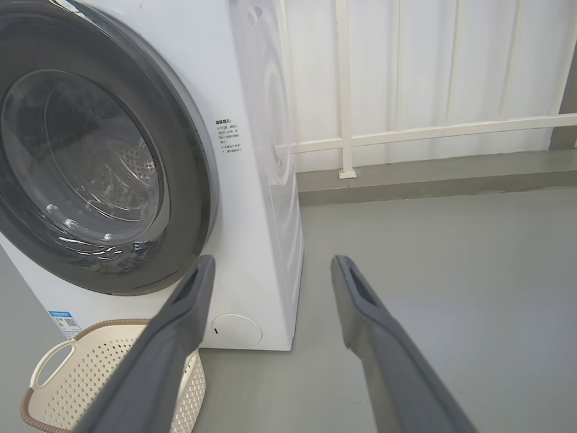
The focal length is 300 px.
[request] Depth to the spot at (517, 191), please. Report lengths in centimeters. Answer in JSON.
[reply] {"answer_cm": 111.1}
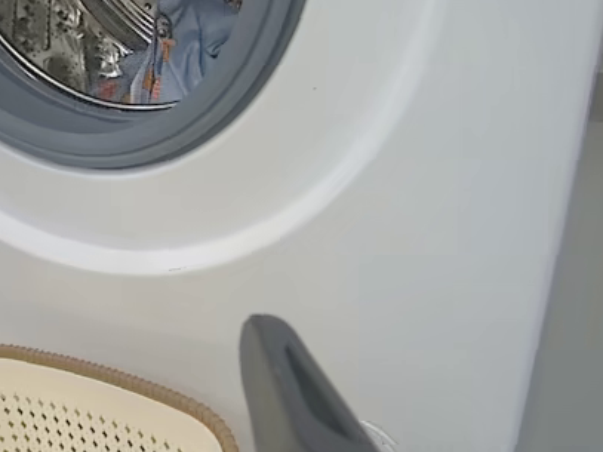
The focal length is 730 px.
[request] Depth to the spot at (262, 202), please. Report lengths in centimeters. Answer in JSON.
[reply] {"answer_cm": 44.8}
